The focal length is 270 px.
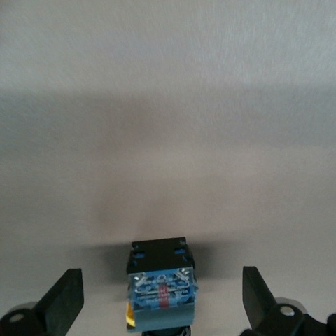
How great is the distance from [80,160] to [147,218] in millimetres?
49

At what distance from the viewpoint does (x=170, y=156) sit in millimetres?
146

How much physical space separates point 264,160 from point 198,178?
0.038 meters

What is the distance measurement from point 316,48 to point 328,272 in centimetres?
14.3

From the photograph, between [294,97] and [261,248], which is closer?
[294,97]

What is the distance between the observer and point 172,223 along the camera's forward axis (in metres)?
0.159

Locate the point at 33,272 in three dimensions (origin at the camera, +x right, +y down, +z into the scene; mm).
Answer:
(-79, 62, 162)

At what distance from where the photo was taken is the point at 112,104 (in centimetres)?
13.6

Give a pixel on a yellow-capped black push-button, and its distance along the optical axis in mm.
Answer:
(160, 289), 139 mm

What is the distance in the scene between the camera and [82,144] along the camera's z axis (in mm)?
141

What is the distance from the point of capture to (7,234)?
15.3 centimetres

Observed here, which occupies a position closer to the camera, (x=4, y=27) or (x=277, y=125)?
(x=4, y=27)

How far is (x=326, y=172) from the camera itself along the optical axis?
15.5 centimetres

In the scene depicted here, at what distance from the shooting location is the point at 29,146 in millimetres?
140

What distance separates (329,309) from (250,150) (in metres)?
0.138

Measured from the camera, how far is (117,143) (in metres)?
0.142

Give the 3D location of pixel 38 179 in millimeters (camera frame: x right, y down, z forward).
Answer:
(-68, 6, 145)
